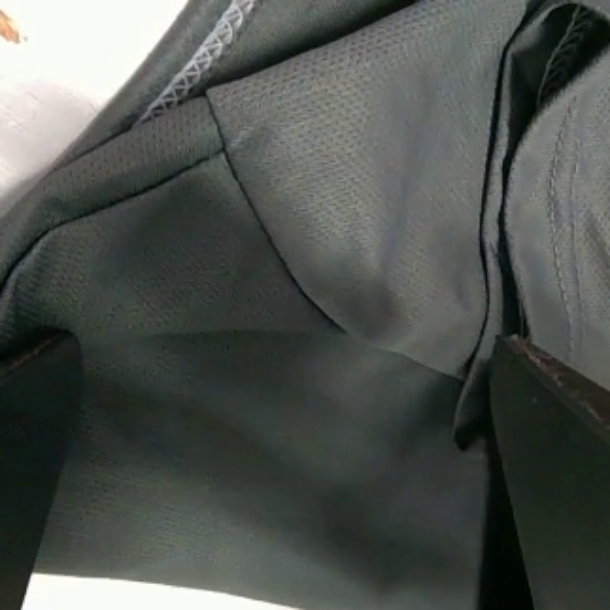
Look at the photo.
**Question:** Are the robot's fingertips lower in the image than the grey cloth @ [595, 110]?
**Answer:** Yes.

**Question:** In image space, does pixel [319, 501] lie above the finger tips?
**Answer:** No.

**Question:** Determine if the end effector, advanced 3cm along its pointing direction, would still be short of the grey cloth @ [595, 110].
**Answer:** Yes.

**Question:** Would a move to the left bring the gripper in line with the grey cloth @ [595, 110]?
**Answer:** No.

